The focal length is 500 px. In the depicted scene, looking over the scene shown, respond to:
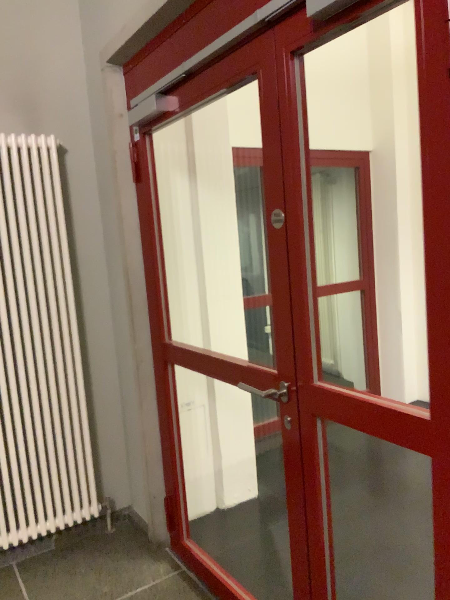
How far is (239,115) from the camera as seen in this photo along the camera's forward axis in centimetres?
360

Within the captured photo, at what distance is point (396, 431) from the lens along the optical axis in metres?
1.25

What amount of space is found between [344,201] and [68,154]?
299cm

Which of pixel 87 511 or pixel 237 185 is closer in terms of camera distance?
pixel 87 511

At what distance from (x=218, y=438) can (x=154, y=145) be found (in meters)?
1.64

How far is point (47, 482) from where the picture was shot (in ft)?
8.36

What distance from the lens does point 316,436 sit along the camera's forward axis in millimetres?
1541

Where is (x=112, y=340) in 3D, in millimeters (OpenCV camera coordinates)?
(-601, 251, 2717)

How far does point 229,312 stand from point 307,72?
236 cm

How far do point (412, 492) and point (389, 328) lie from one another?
181cm

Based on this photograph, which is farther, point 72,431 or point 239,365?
point 72,431

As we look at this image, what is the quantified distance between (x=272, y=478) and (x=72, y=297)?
1681 millimetres

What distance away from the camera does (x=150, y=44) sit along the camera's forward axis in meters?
2.07

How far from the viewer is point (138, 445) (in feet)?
8.93

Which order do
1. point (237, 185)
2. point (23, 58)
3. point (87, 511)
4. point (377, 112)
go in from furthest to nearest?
point (377, 112) > point (237, 185) > point (87, 511) > point (23, 58)

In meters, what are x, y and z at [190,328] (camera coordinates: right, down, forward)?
(-0.19, 0.19, 2.78)

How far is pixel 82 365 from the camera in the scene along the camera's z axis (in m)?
2.75

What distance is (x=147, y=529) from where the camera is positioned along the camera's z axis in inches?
104

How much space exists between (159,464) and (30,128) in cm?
180

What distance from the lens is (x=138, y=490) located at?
2.79m

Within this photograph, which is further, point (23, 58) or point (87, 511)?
point (87, 511)

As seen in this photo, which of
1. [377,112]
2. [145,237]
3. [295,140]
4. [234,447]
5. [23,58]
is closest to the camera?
[295,140]

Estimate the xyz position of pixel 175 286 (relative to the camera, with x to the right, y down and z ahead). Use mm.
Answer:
(-261, -40, 2725)
